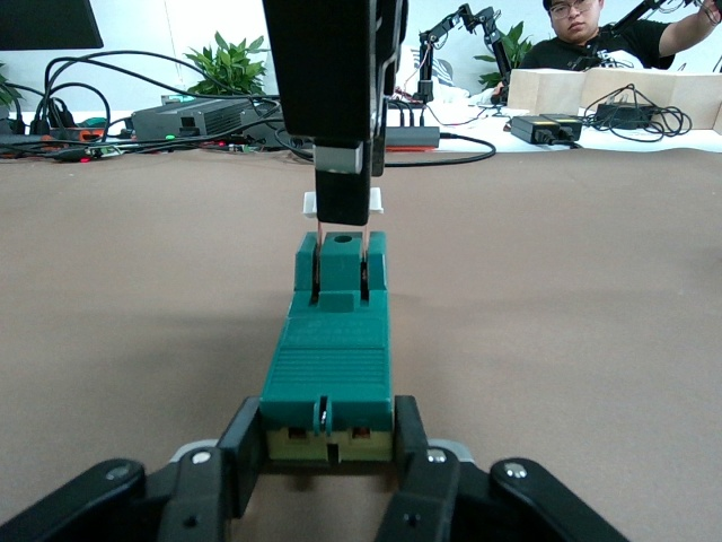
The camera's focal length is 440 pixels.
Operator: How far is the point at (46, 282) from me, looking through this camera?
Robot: 0.280m.
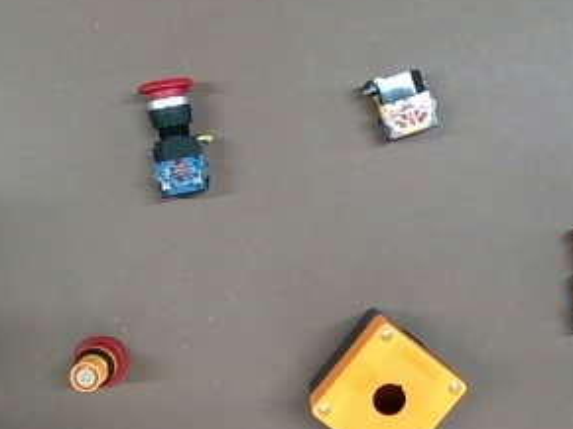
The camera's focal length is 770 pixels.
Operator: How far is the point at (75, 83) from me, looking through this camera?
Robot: 0.538m.
